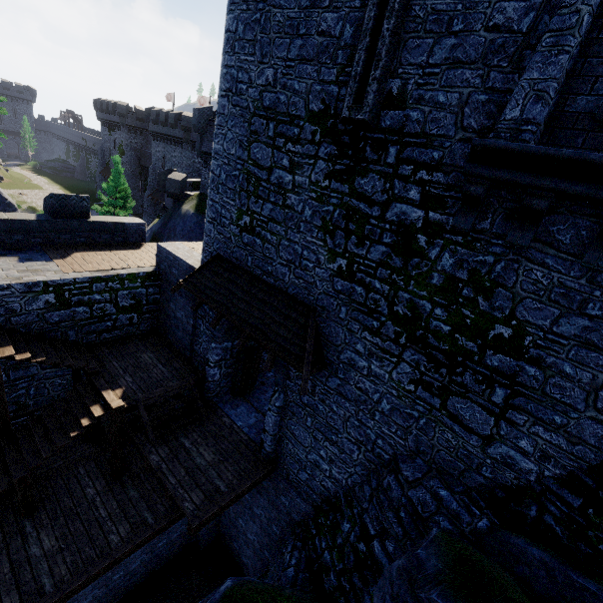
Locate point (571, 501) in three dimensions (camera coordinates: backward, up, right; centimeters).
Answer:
(-524, -328, 441)

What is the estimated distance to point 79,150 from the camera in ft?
250

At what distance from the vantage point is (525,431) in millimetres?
5620

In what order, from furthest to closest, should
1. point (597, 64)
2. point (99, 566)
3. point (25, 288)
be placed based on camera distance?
1. point (25, 288)
2. point (99, 566)
3. point (597, 64)

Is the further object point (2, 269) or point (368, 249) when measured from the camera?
point (2, 269)

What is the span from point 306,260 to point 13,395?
11276mm

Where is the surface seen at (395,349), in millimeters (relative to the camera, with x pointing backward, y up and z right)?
(-6975, -1063, 2049)

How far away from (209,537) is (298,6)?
17.8 meters

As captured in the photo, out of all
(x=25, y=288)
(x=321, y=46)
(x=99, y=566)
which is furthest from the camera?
(x=25, y=288)

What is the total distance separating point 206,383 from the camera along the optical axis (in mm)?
11935

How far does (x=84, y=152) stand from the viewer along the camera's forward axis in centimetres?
7443

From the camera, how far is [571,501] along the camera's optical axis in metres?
5.24

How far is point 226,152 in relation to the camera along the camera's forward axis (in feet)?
31.2

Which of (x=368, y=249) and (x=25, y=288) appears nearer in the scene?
(x=368, y=249)

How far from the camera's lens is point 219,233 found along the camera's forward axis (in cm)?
1036

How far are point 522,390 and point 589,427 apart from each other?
97 cm

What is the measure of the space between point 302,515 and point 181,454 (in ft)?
13.7

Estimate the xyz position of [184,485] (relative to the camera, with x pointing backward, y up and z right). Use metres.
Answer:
(-8.89, -5.20, -3.31)

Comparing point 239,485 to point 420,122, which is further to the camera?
point 239,485

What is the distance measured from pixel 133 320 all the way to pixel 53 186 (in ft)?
225

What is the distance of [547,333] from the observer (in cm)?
521

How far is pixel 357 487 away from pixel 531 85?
8860mm

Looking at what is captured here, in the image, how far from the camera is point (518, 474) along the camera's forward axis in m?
5.80
